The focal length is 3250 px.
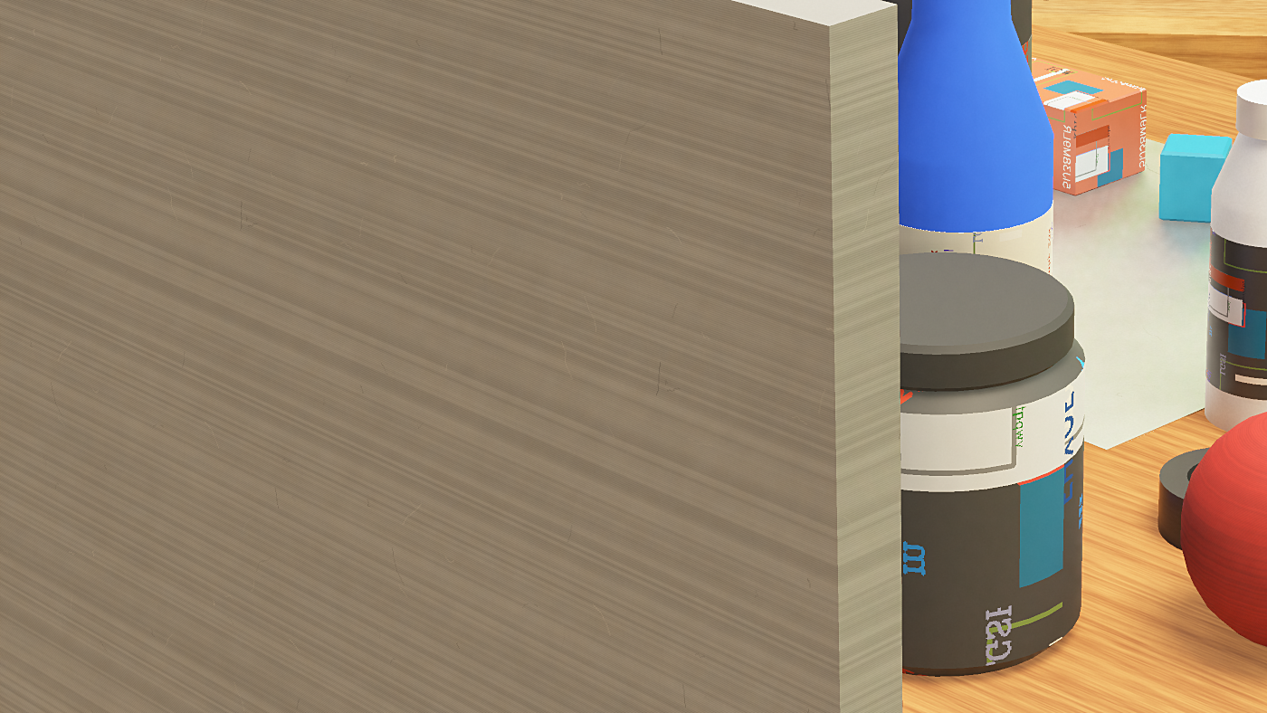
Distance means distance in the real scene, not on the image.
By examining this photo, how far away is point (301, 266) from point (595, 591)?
122 mm

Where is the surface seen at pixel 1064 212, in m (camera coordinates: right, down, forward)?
(0.184, -0.062, 1.386)

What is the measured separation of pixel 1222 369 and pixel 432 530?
43.6cm

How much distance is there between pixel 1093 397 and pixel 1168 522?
0.123m

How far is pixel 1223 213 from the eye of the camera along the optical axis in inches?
45.00

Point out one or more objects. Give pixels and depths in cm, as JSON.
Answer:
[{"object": "jar", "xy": [987, 462], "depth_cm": 97.6}]

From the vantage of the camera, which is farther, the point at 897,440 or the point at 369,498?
the point at 369,498

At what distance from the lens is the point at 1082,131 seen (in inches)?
54.88

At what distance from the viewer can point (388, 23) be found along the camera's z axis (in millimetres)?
769

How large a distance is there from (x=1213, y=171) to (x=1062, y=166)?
0.242 feet

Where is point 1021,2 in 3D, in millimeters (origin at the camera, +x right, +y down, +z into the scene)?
(131, -120, 1100)

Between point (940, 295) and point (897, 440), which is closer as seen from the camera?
point (897, 440)

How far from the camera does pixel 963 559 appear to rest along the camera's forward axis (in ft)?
3.238

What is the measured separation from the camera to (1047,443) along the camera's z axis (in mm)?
984

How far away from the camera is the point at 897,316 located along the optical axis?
695 mm

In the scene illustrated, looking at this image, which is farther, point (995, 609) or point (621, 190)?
point (995, 609)

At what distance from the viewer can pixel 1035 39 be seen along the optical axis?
1617mm

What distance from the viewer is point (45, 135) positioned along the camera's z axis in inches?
35.62
